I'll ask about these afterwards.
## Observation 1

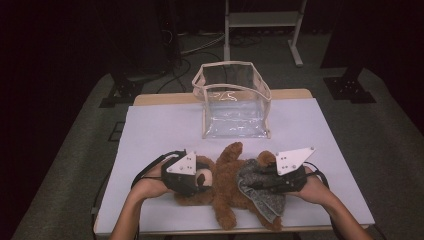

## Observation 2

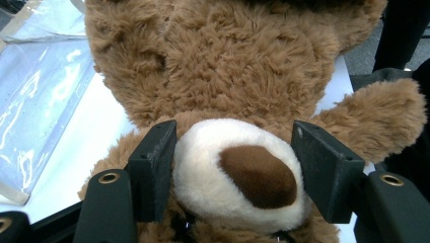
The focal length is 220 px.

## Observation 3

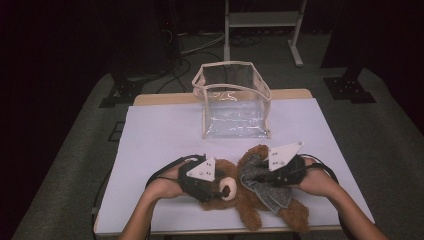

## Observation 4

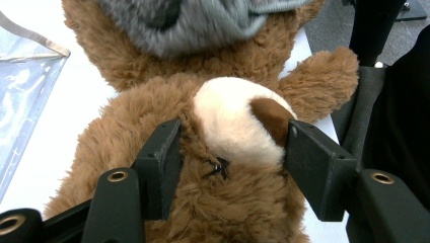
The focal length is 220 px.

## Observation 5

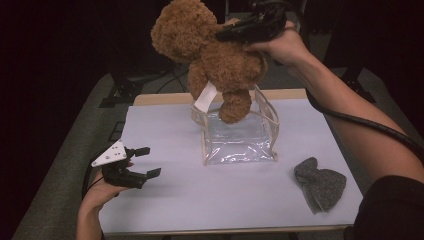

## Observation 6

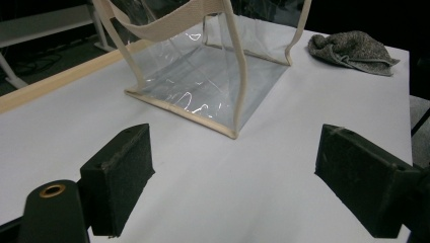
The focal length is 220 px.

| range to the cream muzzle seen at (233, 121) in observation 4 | 8 centimeters |
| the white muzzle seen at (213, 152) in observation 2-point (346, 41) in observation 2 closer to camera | the white muzzle seen at (213, 152) in observation 2 |
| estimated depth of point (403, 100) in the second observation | 12 centimeters |
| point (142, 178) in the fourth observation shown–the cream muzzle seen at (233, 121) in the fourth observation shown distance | 4 centimeters |
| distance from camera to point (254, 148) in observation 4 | 8 centimeters |
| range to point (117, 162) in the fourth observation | 8 centimeters |
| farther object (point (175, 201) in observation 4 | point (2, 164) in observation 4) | point (2, 164) in observation 4 |
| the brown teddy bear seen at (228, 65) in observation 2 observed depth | 15 centimeters |
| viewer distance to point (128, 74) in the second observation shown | 16 centimeters |
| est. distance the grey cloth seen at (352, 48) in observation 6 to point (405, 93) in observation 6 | 13 centimeters |
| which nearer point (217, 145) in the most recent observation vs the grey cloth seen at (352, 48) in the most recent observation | point (217, 145) in the most recent observation |
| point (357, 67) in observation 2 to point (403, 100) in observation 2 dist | 108 centimeters |
